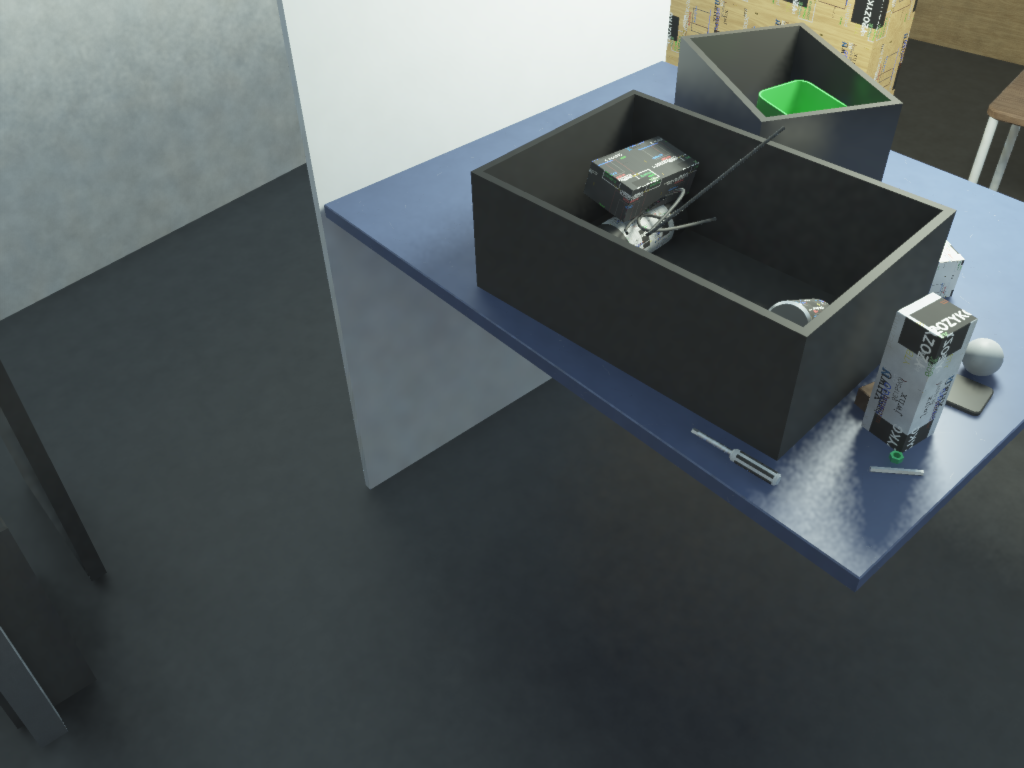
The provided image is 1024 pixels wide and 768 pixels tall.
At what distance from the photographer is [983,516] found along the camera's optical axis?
7.439ft

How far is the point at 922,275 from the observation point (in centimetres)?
139.1

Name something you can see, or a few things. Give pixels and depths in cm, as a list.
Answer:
- ball [983,357]: 138.6 cm

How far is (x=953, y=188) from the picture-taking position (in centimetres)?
182.9

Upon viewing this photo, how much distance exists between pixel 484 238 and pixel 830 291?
0.584 meters

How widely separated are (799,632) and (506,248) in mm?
1117

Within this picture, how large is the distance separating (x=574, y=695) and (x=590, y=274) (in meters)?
0.972

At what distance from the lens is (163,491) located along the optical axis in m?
2.384

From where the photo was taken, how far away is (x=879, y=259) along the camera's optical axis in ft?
4.851

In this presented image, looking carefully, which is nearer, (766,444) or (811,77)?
(766,444)

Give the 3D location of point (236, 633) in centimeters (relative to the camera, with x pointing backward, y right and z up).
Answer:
(-206.7, -60.4, -54.7)

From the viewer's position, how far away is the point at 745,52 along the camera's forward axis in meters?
1.897

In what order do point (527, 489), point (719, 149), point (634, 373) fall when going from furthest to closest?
point (527, 489), point (719, 149), point (634, 373)

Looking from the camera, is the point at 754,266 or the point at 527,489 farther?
the point at 527,489

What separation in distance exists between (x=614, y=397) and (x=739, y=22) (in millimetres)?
2005

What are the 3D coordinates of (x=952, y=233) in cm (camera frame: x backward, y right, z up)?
(-171.2, 80.0, 27.3)

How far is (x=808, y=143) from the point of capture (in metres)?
1.630

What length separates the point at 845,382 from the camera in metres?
1.362
